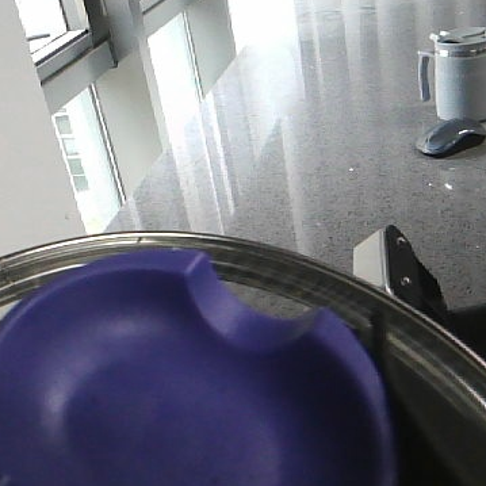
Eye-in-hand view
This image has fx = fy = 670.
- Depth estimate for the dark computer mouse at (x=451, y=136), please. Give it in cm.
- 96.9 cm
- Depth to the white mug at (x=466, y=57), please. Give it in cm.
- 98.9 cm
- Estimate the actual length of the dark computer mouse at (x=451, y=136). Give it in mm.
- 93 mm
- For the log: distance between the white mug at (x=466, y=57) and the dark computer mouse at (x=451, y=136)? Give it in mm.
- 122 mm
